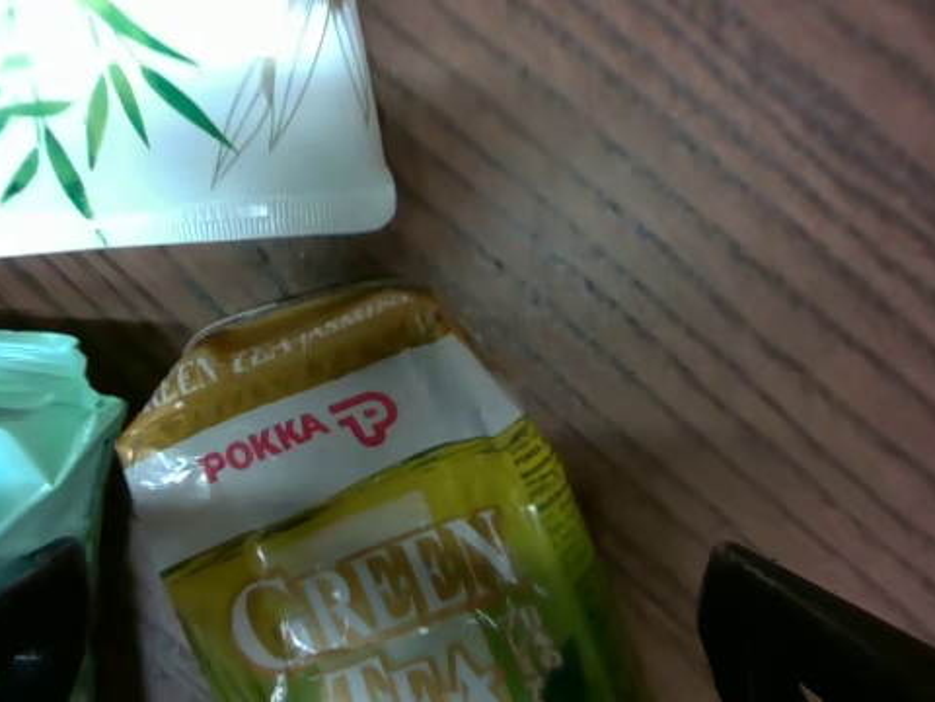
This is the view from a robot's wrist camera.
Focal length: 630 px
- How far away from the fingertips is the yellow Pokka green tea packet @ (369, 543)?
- roughly 0.9 centimeters
